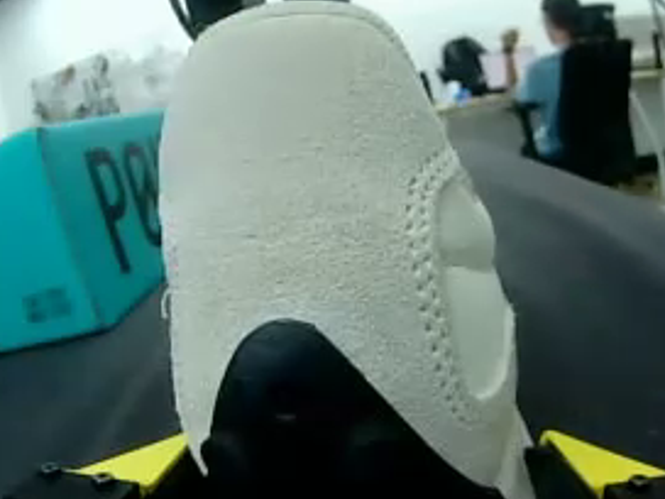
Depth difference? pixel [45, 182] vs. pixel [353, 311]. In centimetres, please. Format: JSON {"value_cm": 24.0}
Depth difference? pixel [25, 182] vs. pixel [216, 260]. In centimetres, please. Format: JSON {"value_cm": 23.3}
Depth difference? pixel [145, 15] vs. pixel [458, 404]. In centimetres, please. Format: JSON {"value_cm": 302.3}
